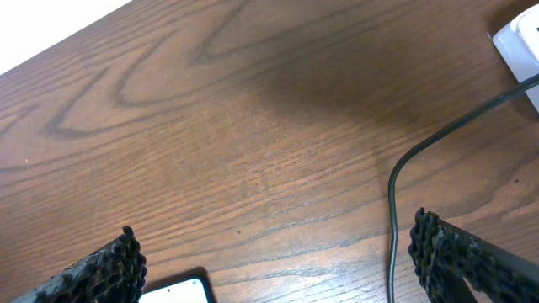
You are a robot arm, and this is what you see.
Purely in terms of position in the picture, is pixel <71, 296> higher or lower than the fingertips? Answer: lower
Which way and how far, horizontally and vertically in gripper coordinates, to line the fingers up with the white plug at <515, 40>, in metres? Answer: 0.188 m right; 0.061 m up
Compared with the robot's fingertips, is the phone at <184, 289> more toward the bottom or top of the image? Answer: bottom
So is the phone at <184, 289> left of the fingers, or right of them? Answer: left
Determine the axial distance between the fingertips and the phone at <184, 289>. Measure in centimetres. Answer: 10.5 cm
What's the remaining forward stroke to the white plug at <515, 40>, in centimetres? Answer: 15.2 cm
